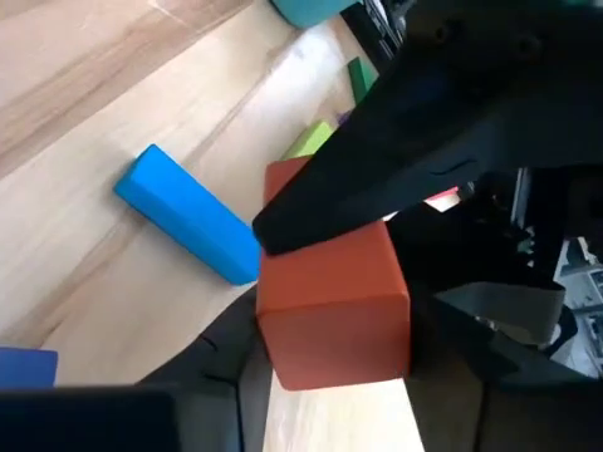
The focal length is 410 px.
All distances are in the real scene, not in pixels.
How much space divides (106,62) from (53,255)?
0.326 feet

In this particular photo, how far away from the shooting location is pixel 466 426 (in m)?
0.065

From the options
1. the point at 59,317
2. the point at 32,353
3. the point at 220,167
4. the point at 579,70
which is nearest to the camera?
the point at 579,70

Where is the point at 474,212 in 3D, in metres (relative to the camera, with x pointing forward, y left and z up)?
(0.146, -0.061, 0.005)

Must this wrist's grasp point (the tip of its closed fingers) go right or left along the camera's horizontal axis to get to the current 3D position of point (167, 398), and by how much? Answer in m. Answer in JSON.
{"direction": "left", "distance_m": 0.020}

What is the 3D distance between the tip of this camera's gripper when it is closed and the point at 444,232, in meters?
0.053

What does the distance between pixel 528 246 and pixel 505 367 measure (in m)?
0.087

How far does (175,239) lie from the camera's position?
183mm

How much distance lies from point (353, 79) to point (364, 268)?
368 mm

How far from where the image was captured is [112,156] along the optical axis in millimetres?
175

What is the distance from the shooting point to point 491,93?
8.7cm

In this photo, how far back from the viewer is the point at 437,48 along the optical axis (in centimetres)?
10.7

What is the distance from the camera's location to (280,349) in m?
0.083

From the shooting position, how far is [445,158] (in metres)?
0.088

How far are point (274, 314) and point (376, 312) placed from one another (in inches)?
0.77

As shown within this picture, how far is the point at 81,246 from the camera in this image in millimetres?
152

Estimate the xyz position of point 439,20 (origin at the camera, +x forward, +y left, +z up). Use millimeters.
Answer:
(105, -35, 52)

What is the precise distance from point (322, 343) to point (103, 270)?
10.9 centimetres

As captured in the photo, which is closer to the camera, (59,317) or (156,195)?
(59,317)

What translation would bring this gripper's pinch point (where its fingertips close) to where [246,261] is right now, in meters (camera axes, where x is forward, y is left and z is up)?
(0.087, 0.033, 0.002)

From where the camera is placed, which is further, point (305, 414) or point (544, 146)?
point (305, 414)

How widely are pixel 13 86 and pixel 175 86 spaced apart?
8.3 centimetres

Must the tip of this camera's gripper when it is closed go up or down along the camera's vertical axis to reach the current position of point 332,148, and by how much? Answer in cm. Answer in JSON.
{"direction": "up", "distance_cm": 3.8}

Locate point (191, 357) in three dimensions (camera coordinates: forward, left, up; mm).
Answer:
(65, 18, -21)

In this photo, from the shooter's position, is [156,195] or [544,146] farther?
[156,195]

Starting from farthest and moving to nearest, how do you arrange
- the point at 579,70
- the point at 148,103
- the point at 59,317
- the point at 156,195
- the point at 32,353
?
the point at 148,103
the point at 156,195
the point at 59,317
the point at 32,353
the point at 579,70

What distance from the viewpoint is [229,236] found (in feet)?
0.634
